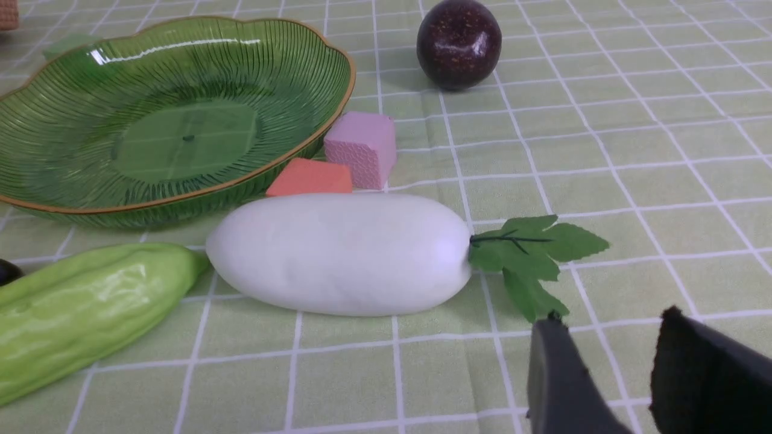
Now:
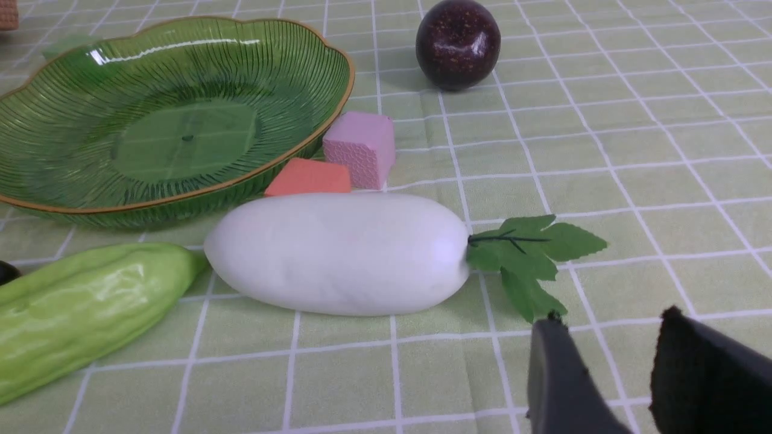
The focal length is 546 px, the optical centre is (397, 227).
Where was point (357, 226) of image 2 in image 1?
[359, 227]
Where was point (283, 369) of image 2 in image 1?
[285, 369]
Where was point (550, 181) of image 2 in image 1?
[551, 181]
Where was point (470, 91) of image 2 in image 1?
[471, 91]
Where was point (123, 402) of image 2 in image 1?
[125, 403]
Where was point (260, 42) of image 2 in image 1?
[261, 42]
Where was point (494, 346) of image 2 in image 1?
[496, 346]
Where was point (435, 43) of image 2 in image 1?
[436, 43]
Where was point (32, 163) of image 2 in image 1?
[33, 163]
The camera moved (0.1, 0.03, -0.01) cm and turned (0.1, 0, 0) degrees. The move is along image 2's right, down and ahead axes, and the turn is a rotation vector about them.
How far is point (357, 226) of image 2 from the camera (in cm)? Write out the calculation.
In image 1: (359, 227)
Lens distortion: small
Corrected for the turn = (359, 227) rotated by (-0.1, 0, 0) degrees = (359, 228)
Parallax in x = 359 - 357 = 2 px, too small to triangulate
Depth by eye ≈ 24.8 cm
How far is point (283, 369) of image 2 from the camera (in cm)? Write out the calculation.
In image 1: (285, 369)
Lens distortion: small
Corrected for the turn = (285, 369) rotated by (-0.1, 0, 0) degrees = (285, 370)
Parallax in x = 285 - 283 = 2 px, too small to triangulate
Depth by eye ≈ 25.4 cm
